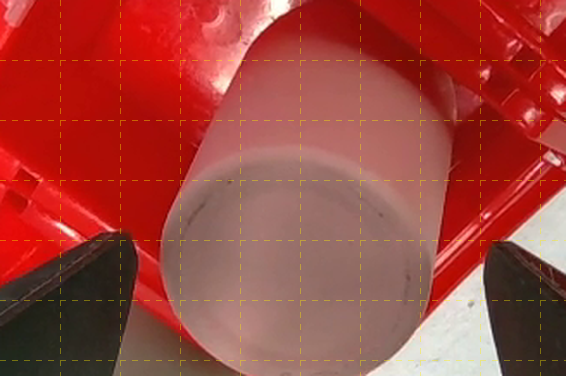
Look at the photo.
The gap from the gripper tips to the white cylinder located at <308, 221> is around 1 cm.
